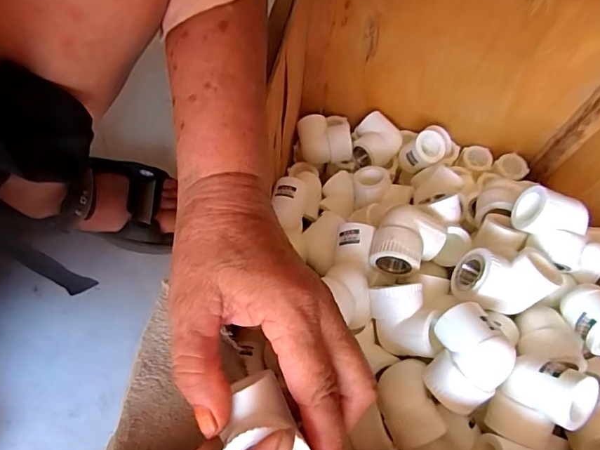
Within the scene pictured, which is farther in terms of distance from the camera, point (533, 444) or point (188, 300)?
point (533, 444)

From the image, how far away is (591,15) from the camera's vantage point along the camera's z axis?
399 millimetres

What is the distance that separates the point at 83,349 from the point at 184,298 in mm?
363

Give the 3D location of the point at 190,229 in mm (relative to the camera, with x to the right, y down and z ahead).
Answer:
(-50, 4, 199)

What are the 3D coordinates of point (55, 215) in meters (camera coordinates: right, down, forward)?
(-0.257, -0.007, 0.456)

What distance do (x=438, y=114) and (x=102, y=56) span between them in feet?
1.336

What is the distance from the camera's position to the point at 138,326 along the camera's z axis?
0.486 m

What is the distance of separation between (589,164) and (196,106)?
0.433 m

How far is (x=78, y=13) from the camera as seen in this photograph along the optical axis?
181 mm

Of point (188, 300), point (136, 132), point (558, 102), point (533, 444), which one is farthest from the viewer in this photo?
point (136, 132)

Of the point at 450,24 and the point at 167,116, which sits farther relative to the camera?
the point at 167,116

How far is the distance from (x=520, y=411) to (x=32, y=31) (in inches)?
13.05

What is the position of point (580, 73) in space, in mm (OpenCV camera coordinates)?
(263, -138, 445)

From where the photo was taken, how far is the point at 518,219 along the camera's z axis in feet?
1.179

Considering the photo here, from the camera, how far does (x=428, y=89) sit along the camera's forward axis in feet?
1.650

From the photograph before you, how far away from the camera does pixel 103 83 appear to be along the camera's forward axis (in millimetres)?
221

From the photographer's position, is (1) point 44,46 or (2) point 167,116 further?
(2) point 167,116

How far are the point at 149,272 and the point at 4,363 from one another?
0.606 ft

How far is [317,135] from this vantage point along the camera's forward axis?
1.688 ft

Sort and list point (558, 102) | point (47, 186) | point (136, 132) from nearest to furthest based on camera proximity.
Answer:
point (47, 186) → point (558, 102) → point (136, 132)

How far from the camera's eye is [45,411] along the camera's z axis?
438 millimetres

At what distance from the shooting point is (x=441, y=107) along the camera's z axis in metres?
0.519

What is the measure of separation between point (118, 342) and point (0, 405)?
13.6cm
